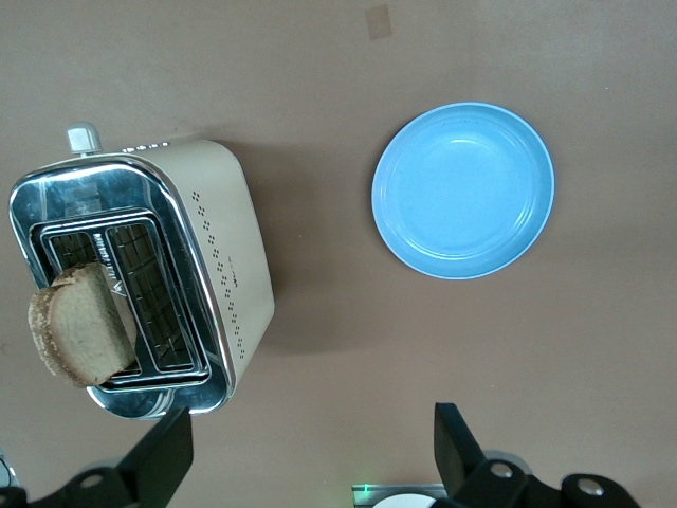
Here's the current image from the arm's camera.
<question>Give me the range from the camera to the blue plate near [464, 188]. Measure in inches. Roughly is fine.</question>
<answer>18</answer>
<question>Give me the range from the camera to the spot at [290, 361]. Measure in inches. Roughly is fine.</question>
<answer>23</answer>
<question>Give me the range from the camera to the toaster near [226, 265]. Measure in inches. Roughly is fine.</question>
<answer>15</answer>
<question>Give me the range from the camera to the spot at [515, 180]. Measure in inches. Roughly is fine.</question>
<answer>18</answer>
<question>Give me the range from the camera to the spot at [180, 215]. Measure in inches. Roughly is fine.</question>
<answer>13</answer>
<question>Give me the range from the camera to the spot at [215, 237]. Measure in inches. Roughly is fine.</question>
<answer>15</answer>
